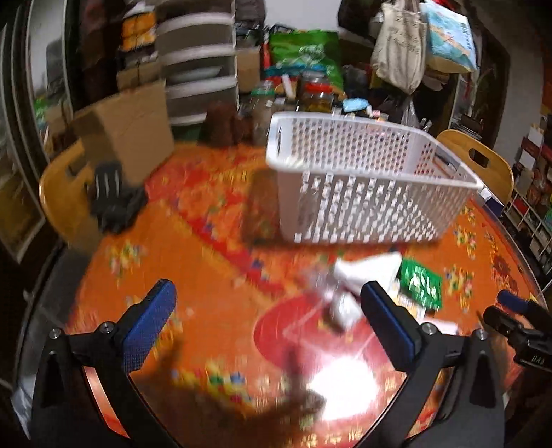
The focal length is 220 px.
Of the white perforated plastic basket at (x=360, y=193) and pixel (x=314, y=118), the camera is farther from pixel (x=314, y=118).
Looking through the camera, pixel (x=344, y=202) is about 9 inches away.
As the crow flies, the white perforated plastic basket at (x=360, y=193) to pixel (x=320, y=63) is 41 inches.
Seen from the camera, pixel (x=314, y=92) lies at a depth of 22 inches.
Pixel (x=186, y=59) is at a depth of 16 inches.
